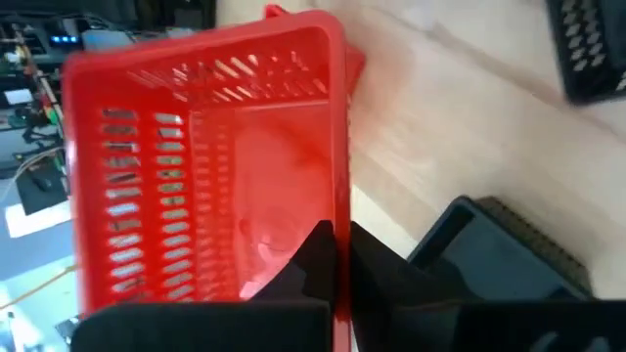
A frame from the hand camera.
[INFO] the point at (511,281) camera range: 28 cm
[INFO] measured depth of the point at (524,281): 27 cm
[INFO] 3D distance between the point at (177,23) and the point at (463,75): 46 cm
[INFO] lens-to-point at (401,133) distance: 32 cm
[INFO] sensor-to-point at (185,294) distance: 18 cm
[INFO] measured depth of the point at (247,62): 12 cm
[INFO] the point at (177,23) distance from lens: 51 cm
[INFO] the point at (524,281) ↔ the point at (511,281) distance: 1 cm
